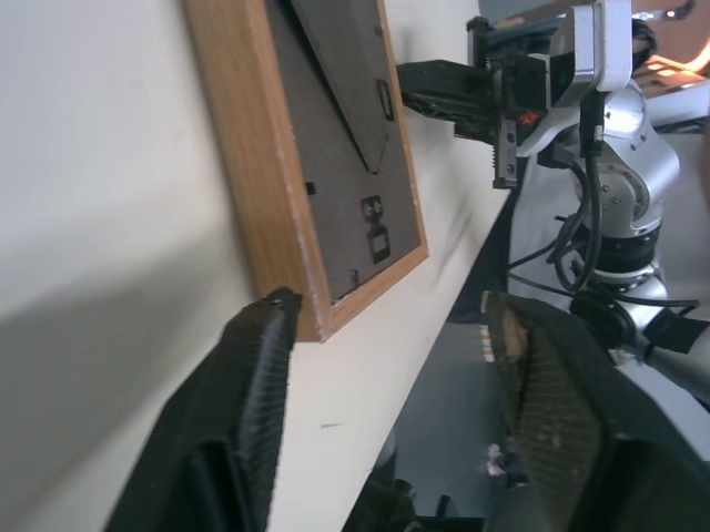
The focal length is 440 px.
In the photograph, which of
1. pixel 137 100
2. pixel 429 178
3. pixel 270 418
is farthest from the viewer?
pixel 429 178

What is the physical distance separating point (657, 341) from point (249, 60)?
404mm

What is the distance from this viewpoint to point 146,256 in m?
0.106

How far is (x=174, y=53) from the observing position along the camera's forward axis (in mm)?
119

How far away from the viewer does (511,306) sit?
0.090 meters

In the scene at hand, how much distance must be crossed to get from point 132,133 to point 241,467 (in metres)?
0.085

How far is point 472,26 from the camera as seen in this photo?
28.2cm

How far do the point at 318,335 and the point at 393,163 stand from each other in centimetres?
9.8

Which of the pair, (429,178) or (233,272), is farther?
(429,178)

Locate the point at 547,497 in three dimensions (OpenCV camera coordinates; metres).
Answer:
(0.032, 0.038, 0.072)

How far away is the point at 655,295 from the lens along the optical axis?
0.369 meters

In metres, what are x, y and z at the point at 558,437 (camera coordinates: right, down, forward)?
(0.032, 0.027, 0.069)

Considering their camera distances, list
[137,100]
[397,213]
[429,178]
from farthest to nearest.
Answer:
[429,178]
[397,213]
[137,100]

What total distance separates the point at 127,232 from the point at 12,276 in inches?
1.01

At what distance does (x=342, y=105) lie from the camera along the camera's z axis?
0.150 m

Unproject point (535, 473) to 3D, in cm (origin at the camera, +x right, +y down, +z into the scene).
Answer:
(3.2, 3.6, 7.6)

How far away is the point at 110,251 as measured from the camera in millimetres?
98

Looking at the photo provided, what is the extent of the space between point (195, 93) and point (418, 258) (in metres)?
0.127

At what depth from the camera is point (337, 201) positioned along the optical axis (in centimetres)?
14.6

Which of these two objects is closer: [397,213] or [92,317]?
[92,317]

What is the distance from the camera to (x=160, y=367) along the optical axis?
106 mm

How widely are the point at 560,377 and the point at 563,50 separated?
0.701 ft

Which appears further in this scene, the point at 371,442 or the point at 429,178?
the point at 429,178
